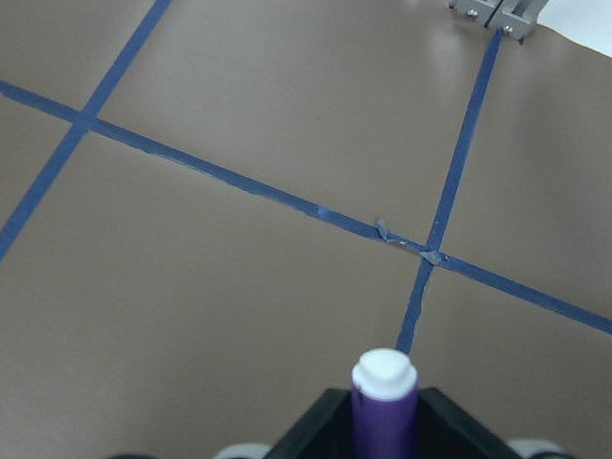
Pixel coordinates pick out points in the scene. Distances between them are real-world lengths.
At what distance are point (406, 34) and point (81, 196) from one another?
272 millimetres

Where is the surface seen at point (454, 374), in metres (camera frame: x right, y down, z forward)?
(0.093, 0.091, 0.361)

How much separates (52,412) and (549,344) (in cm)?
30.2

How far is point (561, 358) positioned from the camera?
37.6 cm

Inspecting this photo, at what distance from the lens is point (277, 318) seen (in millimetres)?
357

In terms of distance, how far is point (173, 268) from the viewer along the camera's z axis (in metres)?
0.359

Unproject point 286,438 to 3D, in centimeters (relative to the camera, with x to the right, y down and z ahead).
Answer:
(-0.4, 4.5, 12.6)

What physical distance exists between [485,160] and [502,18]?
4.83 inches

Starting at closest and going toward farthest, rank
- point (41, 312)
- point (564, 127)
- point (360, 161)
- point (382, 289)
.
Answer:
point (41, 312) → point (382, 289) → point (360, 161) → point (564, 127)

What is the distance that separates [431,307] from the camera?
37.5cm

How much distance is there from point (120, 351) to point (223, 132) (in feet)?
0.510

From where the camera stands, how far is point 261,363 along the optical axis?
34.6 centimetres

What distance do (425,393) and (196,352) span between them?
0.221m

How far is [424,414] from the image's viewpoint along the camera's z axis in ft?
0.455

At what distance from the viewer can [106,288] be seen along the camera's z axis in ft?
1.143

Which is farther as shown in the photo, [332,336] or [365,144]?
[365,144]

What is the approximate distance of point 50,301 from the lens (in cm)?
34.1

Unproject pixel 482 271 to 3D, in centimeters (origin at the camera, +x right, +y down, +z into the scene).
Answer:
(12.0, 2.8, 38.9)

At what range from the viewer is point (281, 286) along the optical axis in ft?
1.196

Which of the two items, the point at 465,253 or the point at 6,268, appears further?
the point at 465,253

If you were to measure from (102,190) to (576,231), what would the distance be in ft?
1.077

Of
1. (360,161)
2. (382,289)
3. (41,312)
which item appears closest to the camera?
(41,312)
